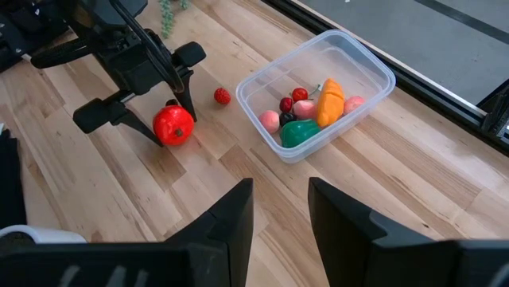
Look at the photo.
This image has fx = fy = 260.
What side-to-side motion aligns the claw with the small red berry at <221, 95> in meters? In the left-right direction, the small red berry at <221, 95> is displaced from the claw by 0.07 meters left.
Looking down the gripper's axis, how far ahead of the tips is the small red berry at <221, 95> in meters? Along the gripper's pointing direction, the small red berry at <221, 95> lies ahead of the fingertips by 0.32 meters.
